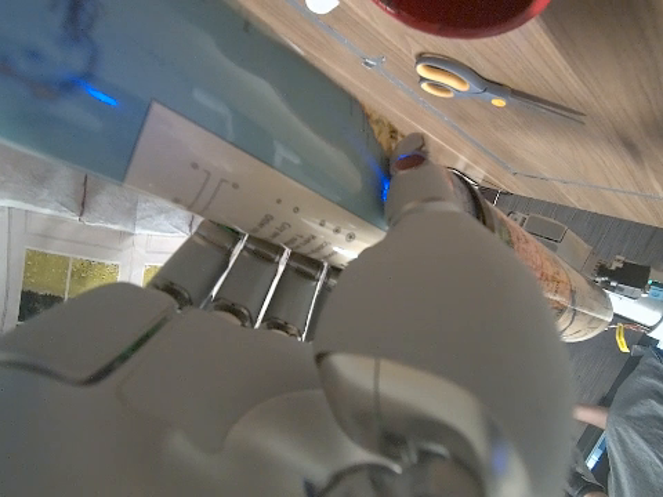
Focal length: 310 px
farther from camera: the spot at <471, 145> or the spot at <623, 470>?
spot at <623, 470>
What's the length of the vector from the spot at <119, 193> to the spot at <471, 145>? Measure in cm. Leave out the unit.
68.6
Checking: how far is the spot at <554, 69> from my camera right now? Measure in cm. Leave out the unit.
30.2
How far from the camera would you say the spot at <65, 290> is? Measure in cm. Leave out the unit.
56.0
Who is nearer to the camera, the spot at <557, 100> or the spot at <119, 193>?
spot at <557, 100>
